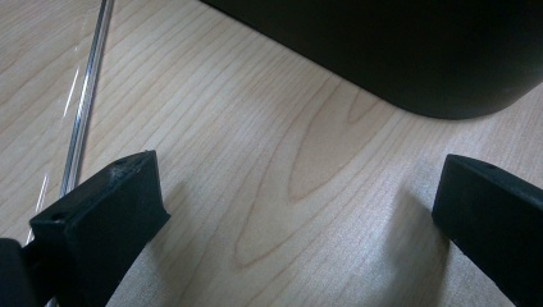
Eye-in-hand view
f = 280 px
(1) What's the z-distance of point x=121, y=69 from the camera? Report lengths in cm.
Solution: Roughly 12.1 centimetres from the viewpoint.
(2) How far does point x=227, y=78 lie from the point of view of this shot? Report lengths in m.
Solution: Roughly 0.119 metres.
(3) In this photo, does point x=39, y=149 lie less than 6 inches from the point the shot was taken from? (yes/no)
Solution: yes
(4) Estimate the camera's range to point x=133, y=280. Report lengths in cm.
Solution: The camera is 8.6 centimetres from point x=133, y=280.
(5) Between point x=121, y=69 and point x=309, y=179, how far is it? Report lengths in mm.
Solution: 94 millimetres
